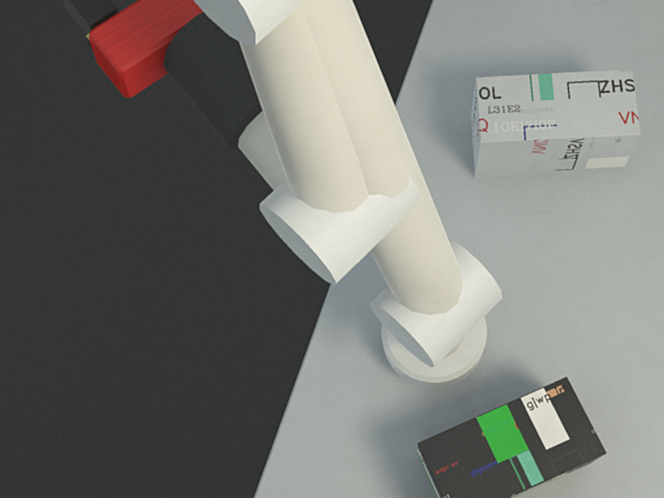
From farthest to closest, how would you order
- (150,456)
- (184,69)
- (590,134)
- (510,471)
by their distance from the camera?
(150,456)
(590,134)
(510,471)
(184,69)

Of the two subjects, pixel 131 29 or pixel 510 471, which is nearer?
pixel 131 29

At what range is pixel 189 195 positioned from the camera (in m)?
1.74

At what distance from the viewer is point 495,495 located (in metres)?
0.73

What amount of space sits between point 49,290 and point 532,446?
117.5 centimetres

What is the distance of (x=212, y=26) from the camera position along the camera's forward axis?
1.935ft

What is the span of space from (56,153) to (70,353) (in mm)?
387

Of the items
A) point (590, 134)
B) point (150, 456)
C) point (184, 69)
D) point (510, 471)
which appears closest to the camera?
point (184, 69)

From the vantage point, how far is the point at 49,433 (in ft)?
5.33

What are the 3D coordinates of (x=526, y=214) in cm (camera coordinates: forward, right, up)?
(87.8, 17.8, 3.2)

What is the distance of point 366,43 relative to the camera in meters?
0.50

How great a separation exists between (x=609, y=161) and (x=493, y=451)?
0.958ft

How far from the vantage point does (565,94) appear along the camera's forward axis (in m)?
0.82

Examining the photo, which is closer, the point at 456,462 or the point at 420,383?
the point at 456,462

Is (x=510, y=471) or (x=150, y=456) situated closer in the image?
(x=510, y=471)

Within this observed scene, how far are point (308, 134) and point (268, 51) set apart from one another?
59 millimetres

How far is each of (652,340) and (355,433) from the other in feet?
0.89

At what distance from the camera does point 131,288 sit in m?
1.70

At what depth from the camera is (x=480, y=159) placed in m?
0.85

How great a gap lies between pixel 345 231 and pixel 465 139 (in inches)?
14.70

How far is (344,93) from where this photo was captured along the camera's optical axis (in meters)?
0.49

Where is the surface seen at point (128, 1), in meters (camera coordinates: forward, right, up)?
(1.885, -0.401, 0.487)

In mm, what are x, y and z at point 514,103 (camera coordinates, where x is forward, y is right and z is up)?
(825, 157, 125)
